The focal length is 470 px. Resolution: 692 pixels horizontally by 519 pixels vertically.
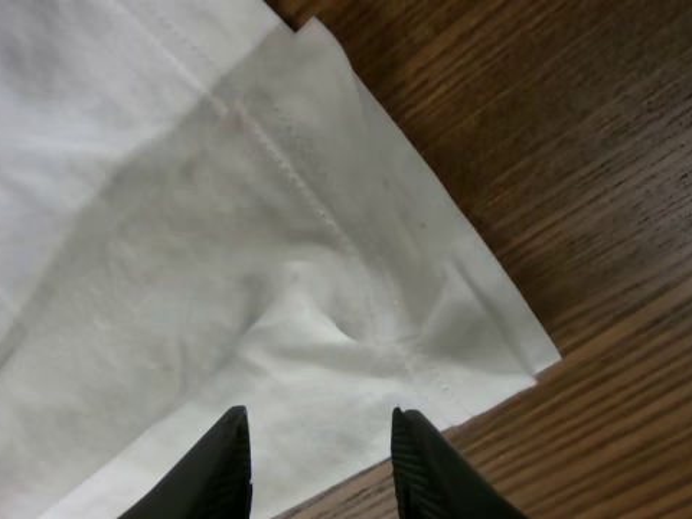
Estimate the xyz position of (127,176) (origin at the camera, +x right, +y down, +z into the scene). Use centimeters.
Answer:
(-5.7, -2.2, 12.0)

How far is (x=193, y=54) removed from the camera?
4.30 inches

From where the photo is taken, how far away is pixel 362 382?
13.6cm

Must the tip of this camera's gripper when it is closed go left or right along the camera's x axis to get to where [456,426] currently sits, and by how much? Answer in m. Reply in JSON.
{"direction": "right", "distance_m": 0.036}

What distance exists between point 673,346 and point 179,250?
0.135 metres

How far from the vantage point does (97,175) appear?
0.395ft

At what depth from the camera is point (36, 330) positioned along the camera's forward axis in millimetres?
137

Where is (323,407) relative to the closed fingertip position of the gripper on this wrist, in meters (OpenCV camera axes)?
(-0.004, 0.010, 0.045)

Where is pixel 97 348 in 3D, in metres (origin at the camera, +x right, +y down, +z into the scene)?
(-0.075, 0.027, 0.138)

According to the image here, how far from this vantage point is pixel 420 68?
108 millimetres

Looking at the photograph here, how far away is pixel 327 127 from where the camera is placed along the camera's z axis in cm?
11.3

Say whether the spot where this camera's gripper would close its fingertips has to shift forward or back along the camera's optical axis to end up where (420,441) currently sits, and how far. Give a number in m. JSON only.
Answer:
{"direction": "back", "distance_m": 0.020}

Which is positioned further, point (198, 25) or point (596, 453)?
point (596, 453)

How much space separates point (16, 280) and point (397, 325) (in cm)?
11.1

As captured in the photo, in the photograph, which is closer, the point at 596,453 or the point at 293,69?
the point at 293,69

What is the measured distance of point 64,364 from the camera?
0.462ft

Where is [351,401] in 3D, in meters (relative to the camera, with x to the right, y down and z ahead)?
(0.001, 0.042, 0.139)

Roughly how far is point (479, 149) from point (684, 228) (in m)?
0.054

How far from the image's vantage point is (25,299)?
0.440 ft

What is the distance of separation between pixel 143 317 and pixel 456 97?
103 mm

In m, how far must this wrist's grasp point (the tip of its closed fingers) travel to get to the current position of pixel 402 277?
0.046

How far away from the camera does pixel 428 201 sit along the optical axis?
0.118 metres

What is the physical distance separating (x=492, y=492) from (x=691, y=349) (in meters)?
0.098

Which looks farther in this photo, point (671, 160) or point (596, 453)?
point (596, 453)
